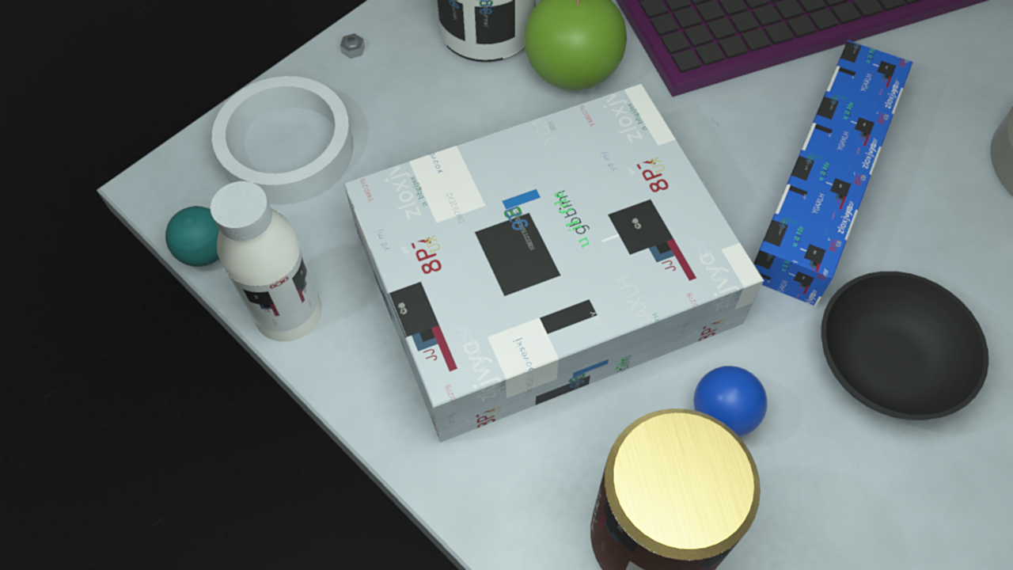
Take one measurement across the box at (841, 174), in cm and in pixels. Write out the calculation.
Actual span ≈ 4.7 cm
Opposite edges: (798, 157), (867, 185)
Apparent span = sqrt((867 - 798)^2 + (185 - 157)^2) = 74 px
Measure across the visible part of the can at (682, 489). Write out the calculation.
Actual span ≈ 7.5 cm
Opposite edges: (599, 489), (760, 489)
Apparent span = 760 - 599 = 161 px
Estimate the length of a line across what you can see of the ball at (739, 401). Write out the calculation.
Actual span ≈ 4.1 cm
Opposite edges: (701, 378), (764, 416)
Apparent span = sqrt((764 - 701)^2 + (416 - 378)^2) = 74 px
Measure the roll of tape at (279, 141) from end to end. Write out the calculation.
Actual span ≈ 9.2 cm
Opposite edges: (219, 161), (348, 119)
Apparent span = sqrt((348 - 219)^2 + (161 - 119)^2) = 136 px
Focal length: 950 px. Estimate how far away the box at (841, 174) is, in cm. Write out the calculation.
Distance = focal length * actual span / apparent span = 950 * 4.7 / 74 = 60.3 cm
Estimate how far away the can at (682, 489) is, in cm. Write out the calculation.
Distance = focal length * actual span / apparent span = 950 * 7.5 / 161 = 44.3 cm
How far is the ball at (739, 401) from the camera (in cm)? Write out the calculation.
Distance = focal length * actual span / apparent span = 950 * 4.1 / 74 = 52.6 cm
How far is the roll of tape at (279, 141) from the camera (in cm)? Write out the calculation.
Distance = focal length * actual span / apparent span = 950 * 9.2 / 136 = 64.3 cm
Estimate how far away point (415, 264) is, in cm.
56.7
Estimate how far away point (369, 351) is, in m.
0.60
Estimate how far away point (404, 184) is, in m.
0.59
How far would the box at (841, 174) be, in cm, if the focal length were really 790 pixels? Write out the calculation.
Distance = focal length * actual span / apparent span = 790 * 4.7 / 74 = 50.2 cm
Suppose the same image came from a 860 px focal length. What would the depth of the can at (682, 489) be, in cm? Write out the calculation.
Distance = focal length * actual span / apparent span = 860 * 7.5 / 161 = 40.1 cm
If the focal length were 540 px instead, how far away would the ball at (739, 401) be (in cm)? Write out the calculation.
Distance = focal length * actual span / apparent span = 540 * 4.1 / 74 = 29.9 cm
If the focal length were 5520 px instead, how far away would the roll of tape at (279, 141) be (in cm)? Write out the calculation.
Distance = focal length * actual span / apparent span = 5520 * 9.2 / 136 = 373.4 cm
